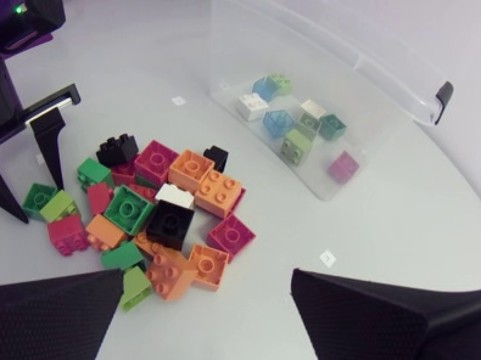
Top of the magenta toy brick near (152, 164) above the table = 4.5 cm
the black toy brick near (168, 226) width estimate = 3.1 cm
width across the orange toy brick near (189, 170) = 3.1 cm
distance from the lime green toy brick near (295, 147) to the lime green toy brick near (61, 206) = 25.2 cm
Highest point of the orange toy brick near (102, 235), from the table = 3.2 cm
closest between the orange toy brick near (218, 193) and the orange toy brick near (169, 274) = The orange toy brick near (169, 274)
